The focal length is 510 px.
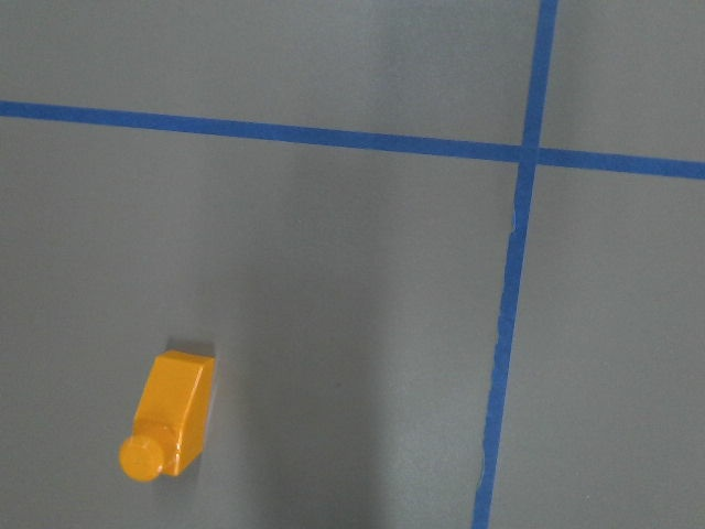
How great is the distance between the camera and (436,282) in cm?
31.5

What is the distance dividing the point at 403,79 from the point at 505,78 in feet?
0.198

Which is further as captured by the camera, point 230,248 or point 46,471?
point 46,471

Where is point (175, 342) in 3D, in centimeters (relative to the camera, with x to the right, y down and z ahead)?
(-11.7, 5.2, 33.5)

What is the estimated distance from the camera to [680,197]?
298mm

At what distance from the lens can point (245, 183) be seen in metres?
0.325

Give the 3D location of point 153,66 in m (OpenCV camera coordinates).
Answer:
(-0.129, -0.126, 0.327)

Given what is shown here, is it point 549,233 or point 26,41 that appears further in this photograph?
point 26,41

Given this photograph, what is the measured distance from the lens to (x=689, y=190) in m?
0.297

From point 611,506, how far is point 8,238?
0.426m

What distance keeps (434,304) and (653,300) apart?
0.423 feet

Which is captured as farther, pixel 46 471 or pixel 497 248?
pixel 46 471

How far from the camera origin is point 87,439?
0.345 m

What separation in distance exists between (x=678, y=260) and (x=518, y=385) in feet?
0.390

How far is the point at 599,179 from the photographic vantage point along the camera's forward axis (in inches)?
11.88

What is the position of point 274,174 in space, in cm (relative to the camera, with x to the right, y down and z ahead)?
(-5.0, -5.6, 32.2)

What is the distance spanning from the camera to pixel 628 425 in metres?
0.307

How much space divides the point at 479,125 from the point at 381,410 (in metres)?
0.187

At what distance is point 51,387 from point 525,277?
32.1cm

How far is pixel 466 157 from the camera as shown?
309mm

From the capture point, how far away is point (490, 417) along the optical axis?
1.035ft
